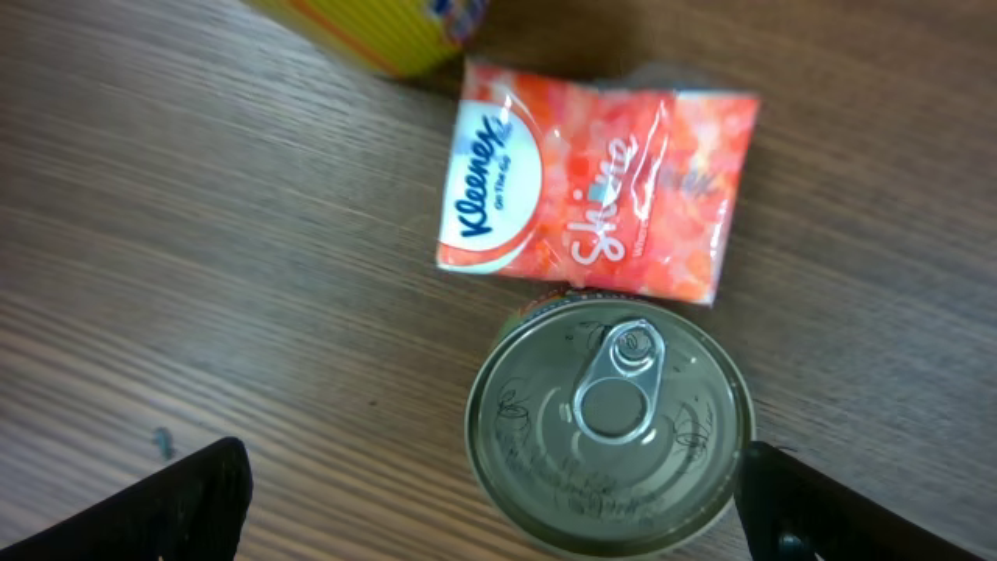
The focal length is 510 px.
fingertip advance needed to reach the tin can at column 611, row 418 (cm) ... 3.0
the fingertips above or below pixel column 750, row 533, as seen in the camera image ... above
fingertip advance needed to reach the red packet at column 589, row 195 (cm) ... 4.8
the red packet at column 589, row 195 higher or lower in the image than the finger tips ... higher
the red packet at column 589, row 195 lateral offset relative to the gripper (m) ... 0.023 right
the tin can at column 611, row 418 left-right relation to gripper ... right
